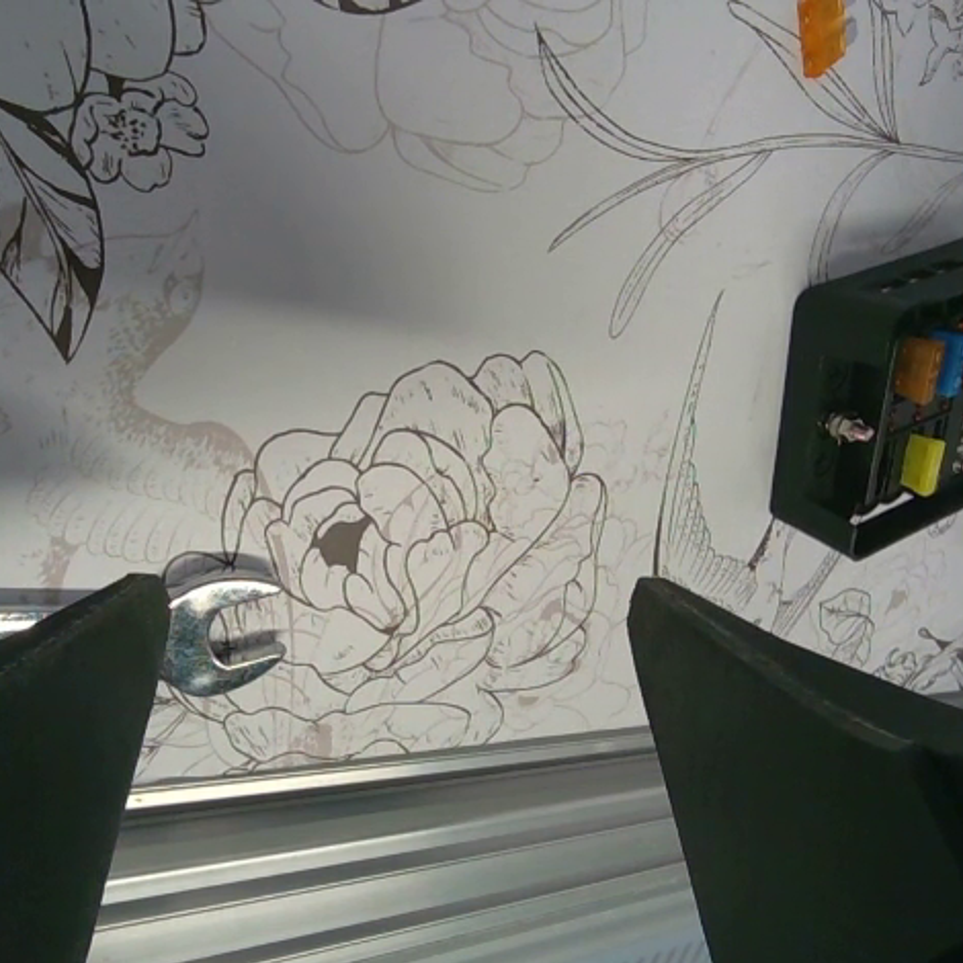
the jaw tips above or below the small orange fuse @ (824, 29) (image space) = below
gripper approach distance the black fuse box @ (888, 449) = 90 millimetres
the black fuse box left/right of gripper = right
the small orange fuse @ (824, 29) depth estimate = 207 millimetres
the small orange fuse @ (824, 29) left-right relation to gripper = right
